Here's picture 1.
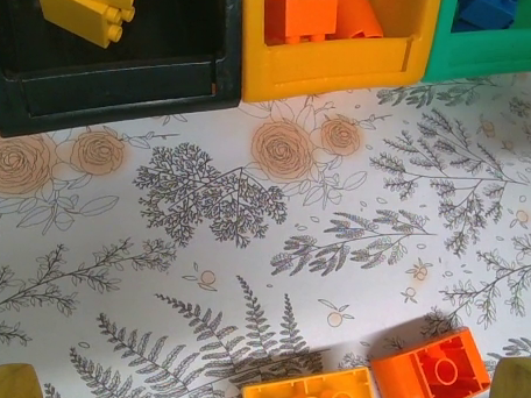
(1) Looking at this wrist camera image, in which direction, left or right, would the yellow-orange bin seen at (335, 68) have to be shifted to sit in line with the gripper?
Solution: left
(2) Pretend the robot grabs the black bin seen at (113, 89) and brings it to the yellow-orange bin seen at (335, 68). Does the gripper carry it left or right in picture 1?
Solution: right
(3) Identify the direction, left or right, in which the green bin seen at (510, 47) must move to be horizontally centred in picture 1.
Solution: left
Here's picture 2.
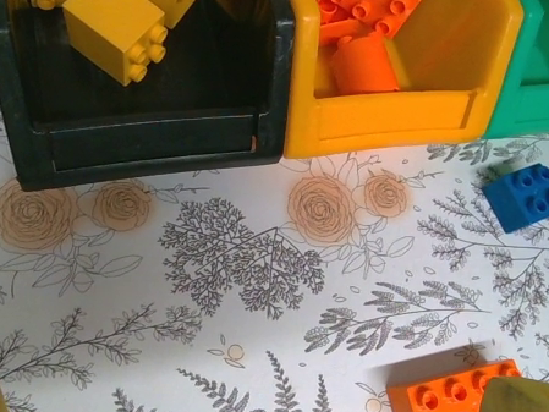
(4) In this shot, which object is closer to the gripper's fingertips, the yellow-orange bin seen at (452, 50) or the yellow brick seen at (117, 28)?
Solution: the yellow brick
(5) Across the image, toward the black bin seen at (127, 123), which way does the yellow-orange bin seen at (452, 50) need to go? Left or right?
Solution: left
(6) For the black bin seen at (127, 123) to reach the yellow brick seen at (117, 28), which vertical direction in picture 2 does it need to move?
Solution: up
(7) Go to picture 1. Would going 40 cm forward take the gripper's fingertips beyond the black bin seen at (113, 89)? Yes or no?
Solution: yes
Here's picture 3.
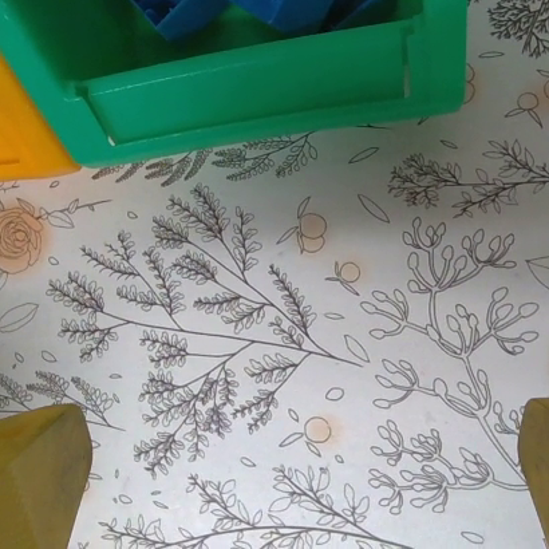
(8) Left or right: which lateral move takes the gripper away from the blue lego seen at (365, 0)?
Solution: left
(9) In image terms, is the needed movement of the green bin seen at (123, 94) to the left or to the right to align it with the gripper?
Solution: right
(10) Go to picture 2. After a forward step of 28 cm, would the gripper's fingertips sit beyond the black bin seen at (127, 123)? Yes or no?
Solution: yes
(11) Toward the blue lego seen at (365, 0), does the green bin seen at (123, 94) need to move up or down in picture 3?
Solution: up
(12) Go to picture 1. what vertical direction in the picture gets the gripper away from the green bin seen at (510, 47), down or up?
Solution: down
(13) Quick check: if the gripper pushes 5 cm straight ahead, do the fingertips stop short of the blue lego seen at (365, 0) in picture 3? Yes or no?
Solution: yes
